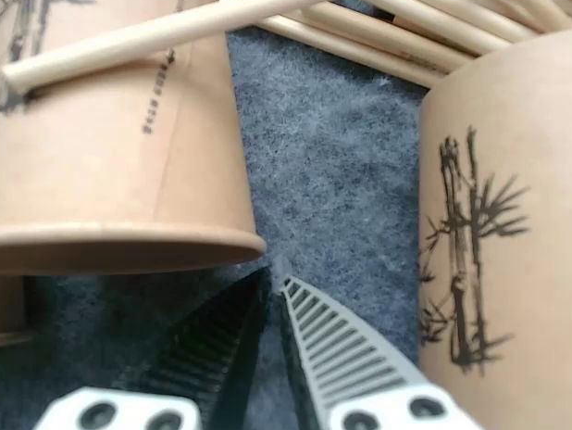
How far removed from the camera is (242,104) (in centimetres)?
14.2

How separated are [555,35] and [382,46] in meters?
0.060

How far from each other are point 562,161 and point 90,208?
82mm

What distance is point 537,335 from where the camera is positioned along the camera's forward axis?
0.071 metres

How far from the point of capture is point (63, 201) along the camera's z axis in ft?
0.228

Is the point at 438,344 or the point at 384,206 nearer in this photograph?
the point at 438,344

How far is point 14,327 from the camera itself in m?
0.138

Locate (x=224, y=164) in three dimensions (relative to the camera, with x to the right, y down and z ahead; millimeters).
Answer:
(-13, -11, 89)

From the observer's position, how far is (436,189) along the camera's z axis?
0.093 m

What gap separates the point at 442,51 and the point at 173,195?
0.097m

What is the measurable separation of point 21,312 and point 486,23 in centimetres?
17.4

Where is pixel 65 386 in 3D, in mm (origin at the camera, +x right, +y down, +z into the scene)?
(-74, 58, 142)

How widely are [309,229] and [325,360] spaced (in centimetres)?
5.2

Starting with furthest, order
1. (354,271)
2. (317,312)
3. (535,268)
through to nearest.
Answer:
(354,271), (317,312), (535,268)

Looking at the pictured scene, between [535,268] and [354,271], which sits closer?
[535,268]

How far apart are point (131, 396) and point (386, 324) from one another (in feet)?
0.266

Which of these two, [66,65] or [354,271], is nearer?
[66,65]

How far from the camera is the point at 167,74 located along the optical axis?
83mm

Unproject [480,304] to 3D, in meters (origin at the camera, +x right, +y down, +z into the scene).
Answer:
(0.037, 0.017, 0.079)

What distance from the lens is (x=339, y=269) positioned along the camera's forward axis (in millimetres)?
134

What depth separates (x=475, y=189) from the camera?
0.083 metres

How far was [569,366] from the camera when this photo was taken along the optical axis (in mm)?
66

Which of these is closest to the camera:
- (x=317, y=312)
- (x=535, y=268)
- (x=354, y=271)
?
(x=535, y=268)
